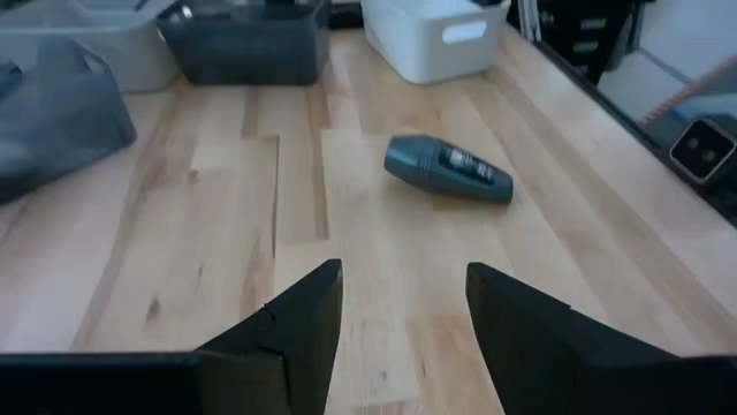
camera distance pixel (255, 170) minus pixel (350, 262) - 7.9cm.
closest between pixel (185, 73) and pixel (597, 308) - Pixel (597, 308).
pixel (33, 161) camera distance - 34.0cm.
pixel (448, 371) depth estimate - 22.3cm.
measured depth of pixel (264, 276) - 27.5cm.
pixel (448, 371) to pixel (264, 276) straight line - 14.4cm.
